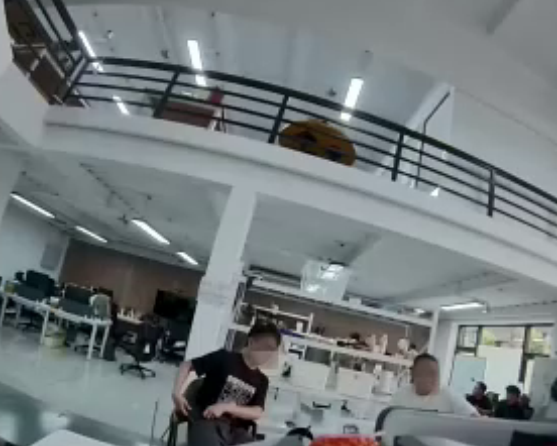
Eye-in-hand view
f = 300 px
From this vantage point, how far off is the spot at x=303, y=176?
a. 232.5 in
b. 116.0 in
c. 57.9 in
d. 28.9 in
b.
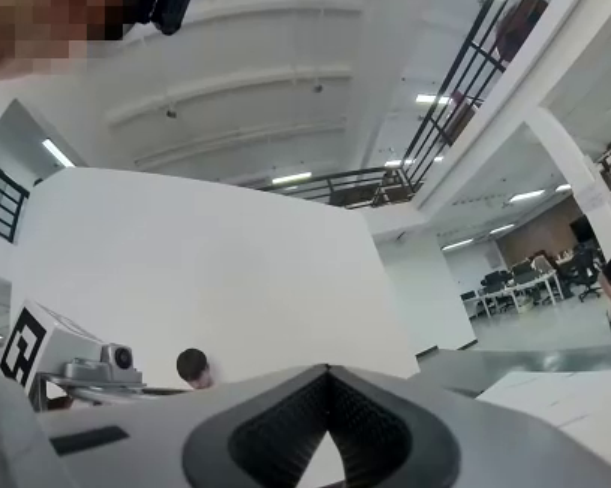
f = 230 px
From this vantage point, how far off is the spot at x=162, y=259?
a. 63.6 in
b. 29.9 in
a.
